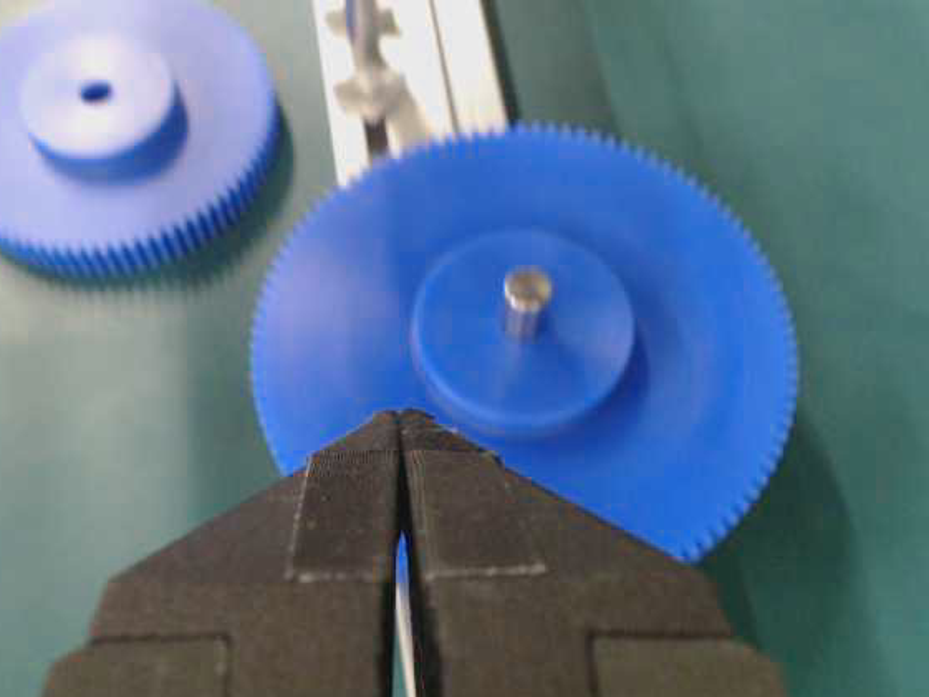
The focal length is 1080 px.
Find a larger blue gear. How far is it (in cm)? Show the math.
Position in the image: (648, 404)
Opposite edges: (273, 266), (797, 382)
Size in pixels = sqrt((797 - 273)^2 + (382 - 266)^2) = 537 px
Real size: about 14.2 cm
Distance from the camera = focal length * real size / size in pixels = 1080 * 14.2 / 537 = 28.6 cm
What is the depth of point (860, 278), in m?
0.338
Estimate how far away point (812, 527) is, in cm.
30.5
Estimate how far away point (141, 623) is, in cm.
8.7
